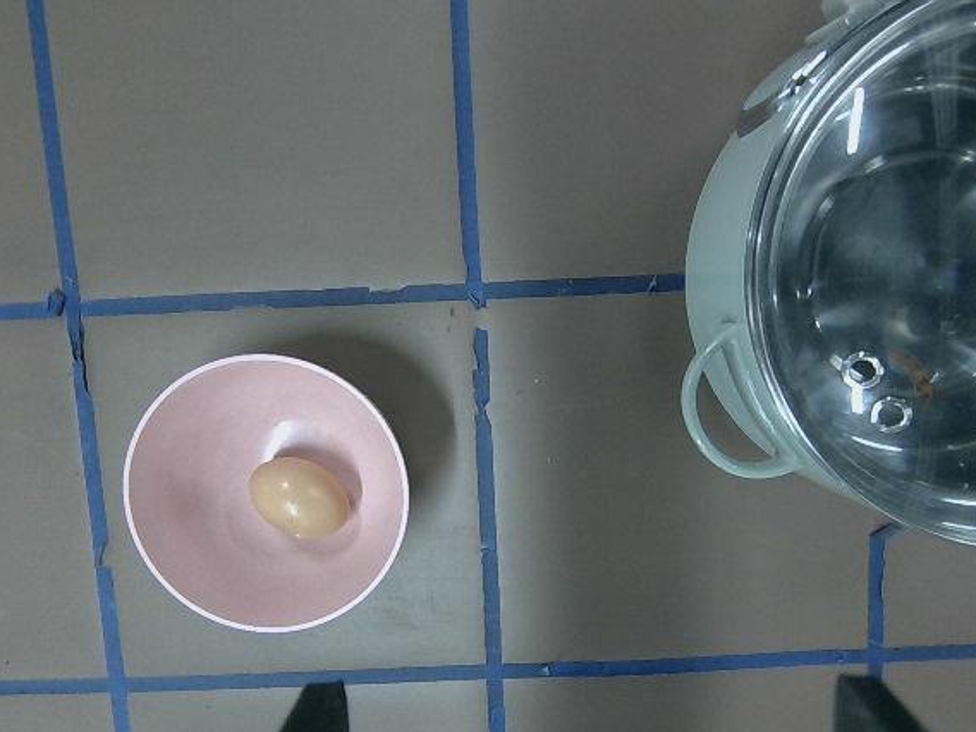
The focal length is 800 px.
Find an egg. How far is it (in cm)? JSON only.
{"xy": [299, 497], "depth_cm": 44.8}
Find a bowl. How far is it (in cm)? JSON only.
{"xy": [184, 557], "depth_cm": 44.2}
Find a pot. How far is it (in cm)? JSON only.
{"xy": [725, 224], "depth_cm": 37.6}
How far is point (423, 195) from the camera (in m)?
0.461
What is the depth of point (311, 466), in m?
0.458
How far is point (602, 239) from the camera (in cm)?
46.5
